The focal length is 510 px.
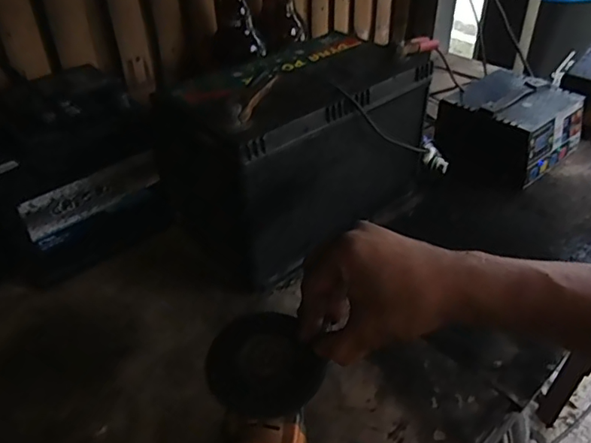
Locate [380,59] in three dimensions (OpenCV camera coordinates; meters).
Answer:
(0.104, -0.200, 0.628)

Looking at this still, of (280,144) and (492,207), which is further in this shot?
(492,207)

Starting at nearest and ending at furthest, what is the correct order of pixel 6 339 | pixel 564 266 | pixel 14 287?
pixel 564 266, pixel 6 339, pixel 14 287

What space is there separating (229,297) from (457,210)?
0.34m

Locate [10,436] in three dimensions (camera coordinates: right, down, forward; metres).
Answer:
(-0.264, 0.199, 0.471)

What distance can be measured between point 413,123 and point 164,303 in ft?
1.23

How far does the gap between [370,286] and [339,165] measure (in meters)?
0.25

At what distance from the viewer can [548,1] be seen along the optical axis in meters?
1.50

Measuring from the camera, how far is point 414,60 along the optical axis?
0.62 meters

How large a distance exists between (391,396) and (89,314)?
0.35 meters

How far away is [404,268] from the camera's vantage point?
34.6cm

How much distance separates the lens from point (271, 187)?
526mm

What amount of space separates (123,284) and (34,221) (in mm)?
125

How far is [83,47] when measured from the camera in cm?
69.6

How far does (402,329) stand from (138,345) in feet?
1.04

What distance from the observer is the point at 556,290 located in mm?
329

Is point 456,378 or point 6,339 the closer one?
point 456,378

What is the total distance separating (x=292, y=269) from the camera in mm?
632

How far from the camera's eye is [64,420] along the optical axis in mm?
483

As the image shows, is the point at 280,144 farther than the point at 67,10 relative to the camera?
No

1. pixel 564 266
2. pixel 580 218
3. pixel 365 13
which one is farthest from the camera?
pixel 365 13

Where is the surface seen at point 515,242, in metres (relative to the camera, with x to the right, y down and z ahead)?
(0.296, 0.028, 0.685)

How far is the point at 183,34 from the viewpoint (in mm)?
790
